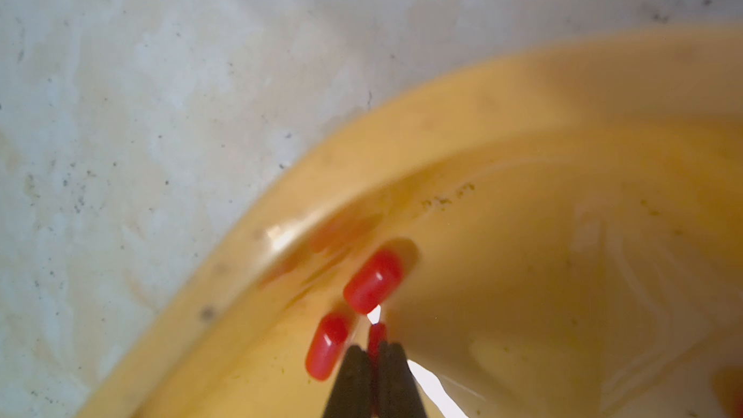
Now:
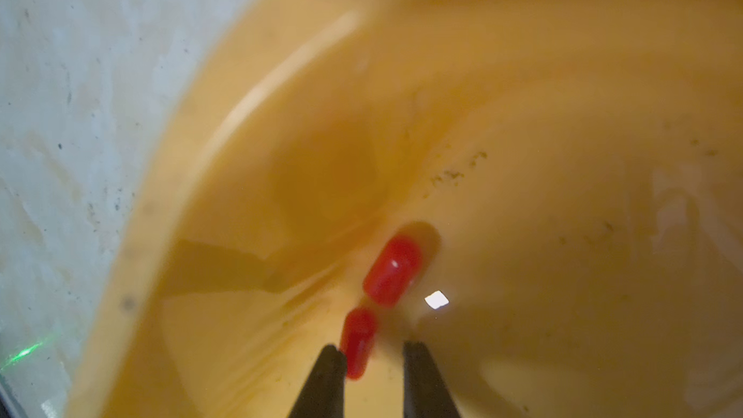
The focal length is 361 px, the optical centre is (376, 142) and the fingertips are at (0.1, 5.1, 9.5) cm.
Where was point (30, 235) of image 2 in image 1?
out of view
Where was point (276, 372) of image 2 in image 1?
[238, 370]
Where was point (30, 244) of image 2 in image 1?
out of view
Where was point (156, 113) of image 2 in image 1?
[132, 92]
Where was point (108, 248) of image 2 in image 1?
[46, 225]
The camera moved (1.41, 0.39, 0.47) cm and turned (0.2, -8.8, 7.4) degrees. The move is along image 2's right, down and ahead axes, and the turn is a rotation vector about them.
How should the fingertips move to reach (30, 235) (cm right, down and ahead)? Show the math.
Same point in image 1: out of view, so can't triangulate
Depth by eye ≈ 19.8 cm
Right of the camera ≈ -19.0 cm
Down from the camera ≈ 4.7 cm
From the fingertips = (right, down, depth) - fingertips = (-19.0, 4.7, 19.8) - (0.1, 5.1, 9.5) = (-19.1, -0.4, 10.3) cm
Would the fingertips close on that exact spot? no
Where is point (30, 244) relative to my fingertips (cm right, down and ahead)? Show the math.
Same point in image 1: out of view, so can't triangulate
Depth by eye ≈ 20.0 cm
Right of the camera ≈ -19.2 cm
Down from the camera ≈ 5.2 cm
From the fingertips = (right, down, depth) - fingertips = (-19.2, 5.2, 20.0) - (0.1, 5.1, 9.5) = (-19.3, 0.1, 10.5) cm
Would the fingertips close on that exact spot? no
